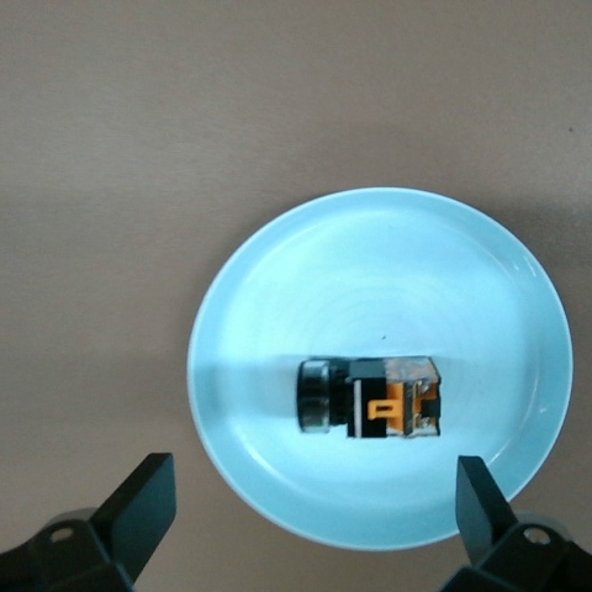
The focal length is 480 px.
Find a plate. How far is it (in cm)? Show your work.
Pixel: (379, 247)
Endpoints: (217, 469), (541, 266)
Apparent span = sqrt((541 - 217)**2 + (469 - 266)**2) = 382 px
Physical span ~ 18.7 cm
Distance from the camera = focal length * physical span / apparent span = 480 * 18.7 / 382 = 23.5 cm
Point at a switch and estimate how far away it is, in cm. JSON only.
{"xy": [373, 397], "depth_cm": 21.6}
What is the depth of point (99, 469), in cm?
26.3
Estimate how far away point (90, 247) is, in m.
0.237
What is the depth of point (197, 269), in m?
0.240
